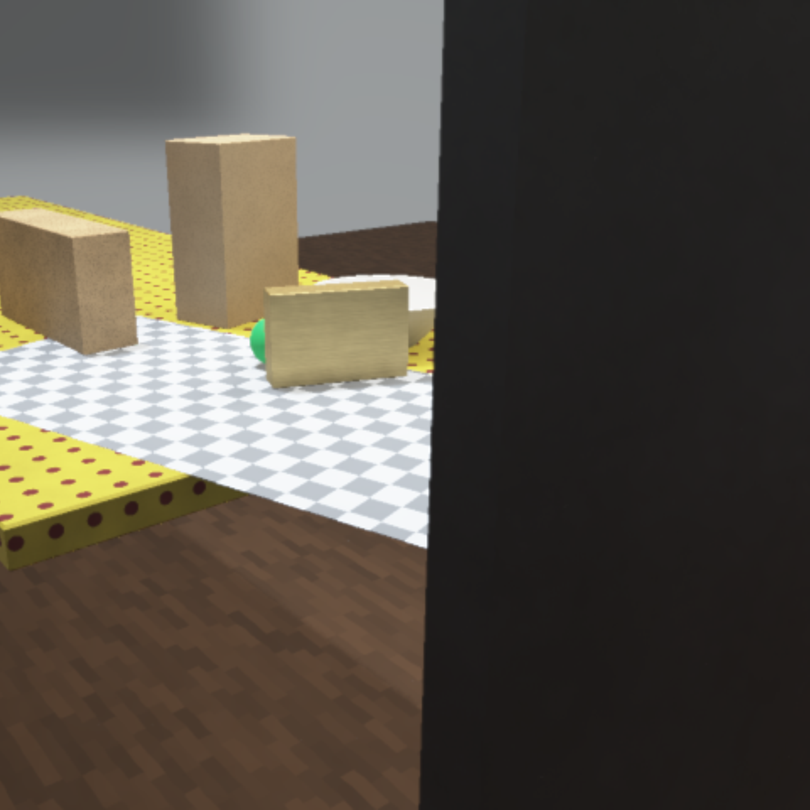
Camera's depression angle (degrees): 20°
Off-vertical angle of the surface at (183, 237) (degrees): 0°
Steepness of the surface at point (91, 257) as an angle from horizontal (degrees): 90°
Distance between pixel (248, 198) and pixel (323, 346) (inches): 9.4 inches
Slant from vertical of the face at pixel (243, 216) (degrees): 0°
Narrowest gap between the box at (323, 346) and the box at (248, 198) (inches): 6.6 inches
